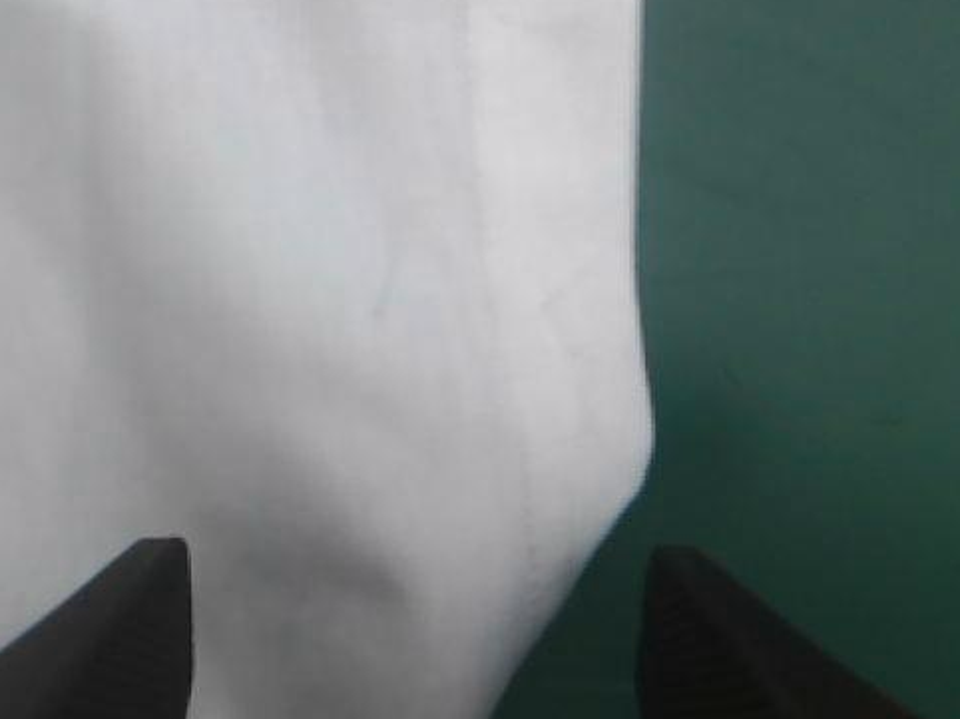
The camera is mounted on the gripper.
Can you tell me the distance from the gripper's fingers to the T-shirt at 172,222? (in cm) 6.4 centimeters in a straight line.
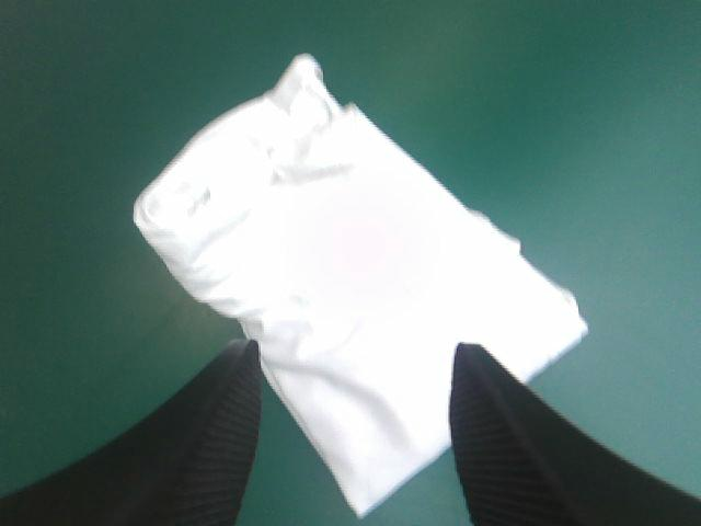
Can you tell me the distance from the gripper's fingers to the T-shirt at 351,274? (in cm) 23.4 centimeters in a straight line.
